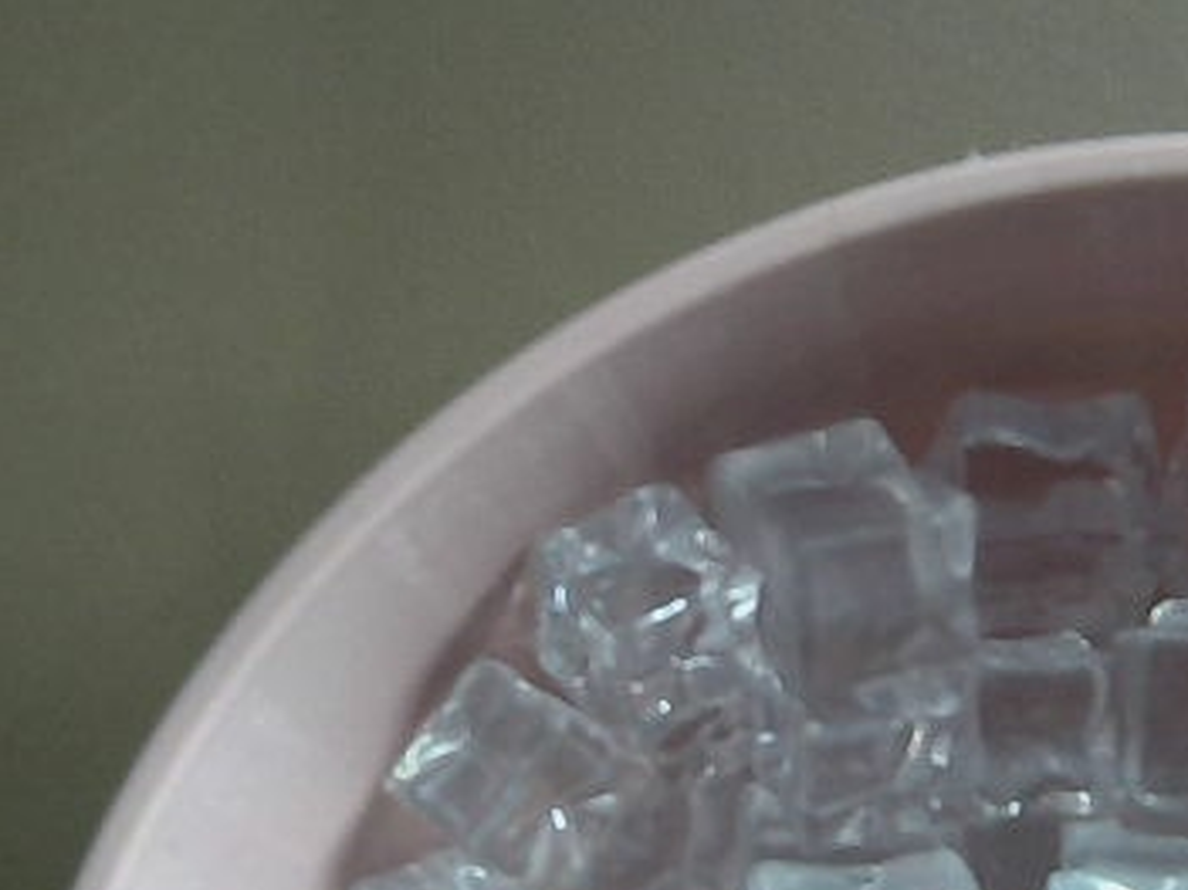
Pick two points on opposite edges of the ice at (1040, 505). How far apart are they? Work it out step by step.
Actual size ~ 2.6 cm
Edges: (1040, 401), (1040, 631)
Apparent size = 631 - 401 = 230 px
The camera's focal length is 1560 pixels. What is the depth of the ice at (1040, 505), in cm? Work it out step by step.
Depth = focal length * actual size / apparent size = 1560 * 2.6 / 230 = 17.6 cm
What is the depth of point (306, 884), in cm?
16.3
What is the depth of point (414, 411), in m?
0.22
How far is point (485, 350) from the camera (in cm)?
22.3
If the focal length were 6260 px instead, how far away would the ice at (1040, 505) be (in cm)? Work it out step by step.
Depth = focal length * actual size / apparent size = 6260 * 2.6 / 230 = 70.8 cm
